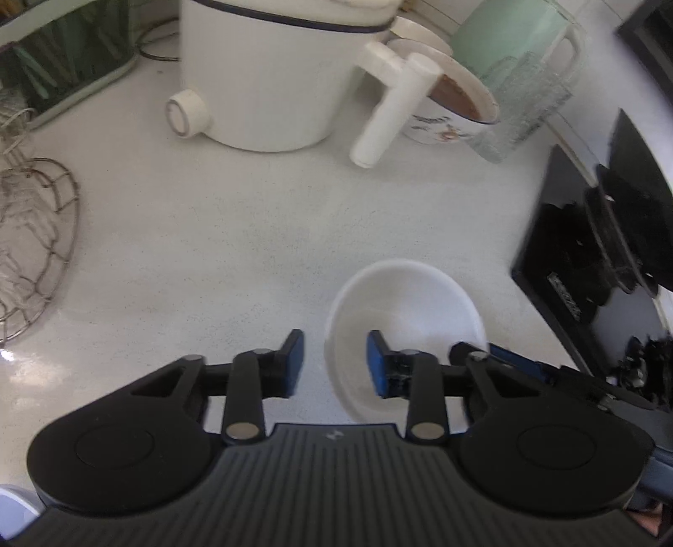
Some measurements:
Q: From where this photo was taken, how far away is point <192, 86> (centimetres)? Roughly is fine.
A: Depth: 20 cm.
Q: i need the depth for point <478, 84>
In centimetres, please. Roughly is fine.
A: Somewhere near 33 cm.
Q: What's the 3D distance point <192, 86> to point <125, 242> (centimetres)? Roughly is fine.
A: ~13 cm
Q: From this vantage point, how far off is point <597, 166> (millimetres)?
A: That's 360 mm.
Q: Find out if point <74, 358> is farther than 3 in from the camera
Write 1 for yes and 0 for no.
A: 1
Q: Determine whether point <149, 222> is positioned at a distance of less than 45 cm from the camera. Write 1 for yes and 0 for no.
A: 1
